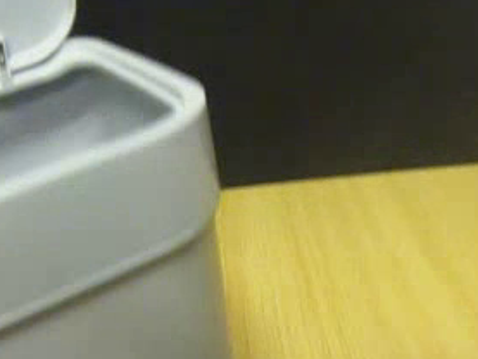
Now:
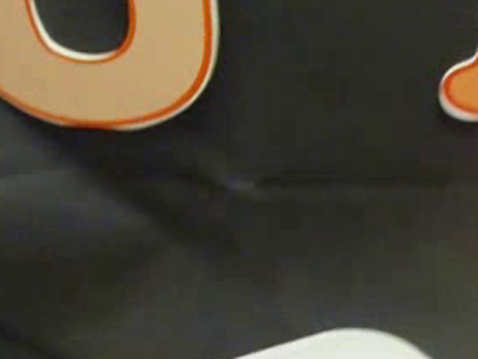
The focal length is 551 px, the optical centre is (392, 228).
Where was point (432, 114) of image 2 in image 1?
out of view
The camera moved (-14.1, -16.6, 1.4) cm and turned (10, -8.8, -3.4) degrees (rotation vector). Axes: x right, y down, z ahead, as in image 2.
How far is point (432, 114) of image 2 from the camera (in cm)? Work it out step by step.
Same point in image 1: out of view, so can't triangulate
Estimated depth ≈ 45.3 cm
